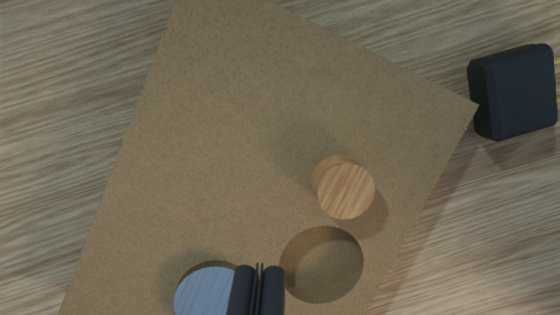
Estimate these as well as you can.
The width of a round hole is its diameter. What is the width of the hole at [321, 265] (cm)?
4.3
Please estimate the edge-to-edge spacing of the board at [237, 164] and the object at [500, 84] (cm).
0.5
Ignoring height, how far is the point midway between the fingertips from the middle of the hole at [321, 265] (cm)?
4.3
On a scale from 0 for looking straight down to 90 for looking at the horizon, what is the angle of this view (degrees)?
15
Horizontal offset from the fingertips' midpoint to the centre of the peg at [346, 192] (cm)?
4.2
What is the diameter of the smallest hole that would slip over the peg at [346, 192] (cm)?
2.5
